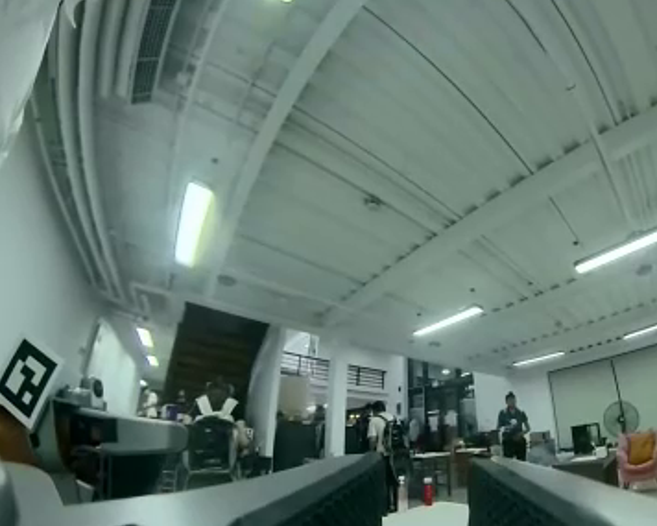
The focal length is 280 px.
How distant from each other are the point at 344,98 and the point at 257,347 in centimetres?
404.2

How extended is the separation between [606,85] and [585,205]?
3.685 feet

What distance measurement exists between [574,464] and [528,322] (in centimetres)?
286.8

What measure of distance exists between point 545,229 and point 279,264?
9.493ft

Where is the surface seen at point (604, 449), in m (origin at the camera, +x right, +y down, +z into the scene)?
(2.231, 1.575, 1.239)

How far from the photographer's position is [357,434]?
3794 mm

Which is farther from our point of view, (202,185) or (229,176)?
(229,176)

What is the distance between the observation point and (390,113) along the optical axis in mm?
1716

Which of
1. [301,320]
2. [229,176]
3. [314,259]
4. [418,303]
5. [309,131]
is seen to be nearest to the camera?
[309,131]

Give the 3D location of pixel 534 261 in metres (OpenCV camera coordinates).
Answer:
(2.227, -0.093, 2.525)

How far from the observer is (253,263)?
3430mm

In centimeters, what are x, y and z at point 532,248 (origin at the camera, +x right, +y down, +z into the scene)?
(205.3, -22.5, 236.9)

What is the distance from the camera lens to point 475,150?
175.5 centimetres

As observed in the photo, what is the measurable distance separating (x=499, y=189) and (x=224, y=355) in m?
4.598

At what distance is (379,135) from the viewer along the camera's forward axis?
6.129 ft

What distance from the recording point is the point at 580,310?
3.129 meters

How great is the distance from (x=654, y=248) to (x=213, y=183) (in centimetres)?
451.7

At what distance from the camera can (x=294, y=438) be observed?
11.939ft

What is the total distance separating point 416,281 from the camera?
3.270 metres

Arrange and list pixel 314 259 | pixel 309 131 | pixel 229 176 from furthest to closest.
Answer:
pixel 314 259, pixel 229 176, pixel 309 131

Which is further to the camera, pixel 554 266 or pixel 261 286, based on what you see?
pixel 261 286

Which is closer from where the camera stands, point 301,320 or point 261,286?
point 261,286

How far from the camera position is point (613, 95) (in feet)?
3.487
